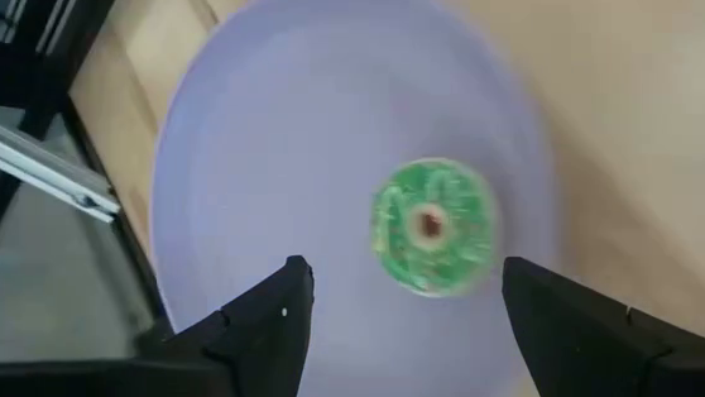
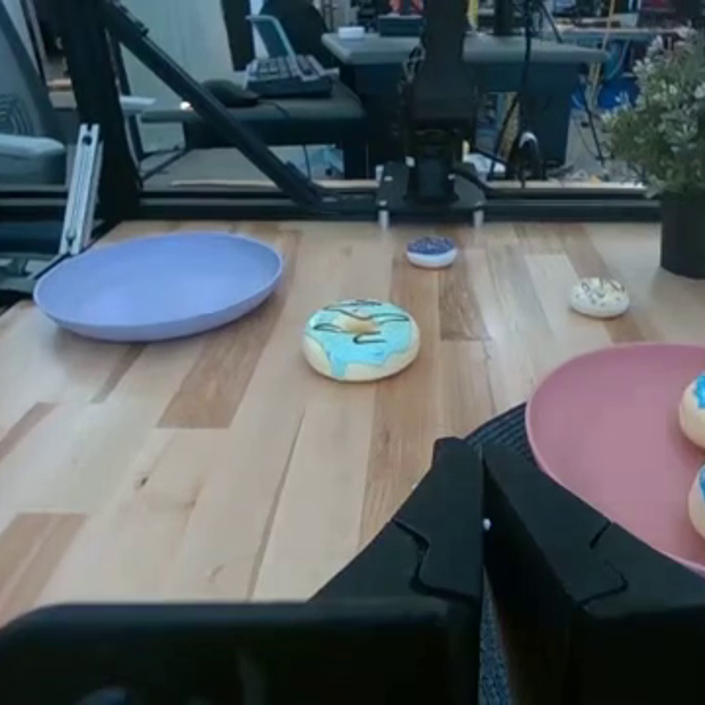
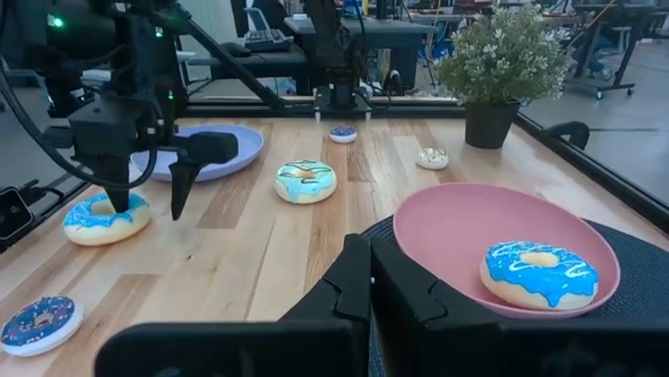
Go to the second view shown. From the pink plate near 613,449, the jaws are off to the left as seen in the photo.
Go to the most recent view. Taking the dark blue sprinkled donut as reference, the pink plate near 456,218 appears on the right side in the photo.
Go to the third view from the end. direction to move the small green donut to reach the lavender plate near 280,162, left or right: left
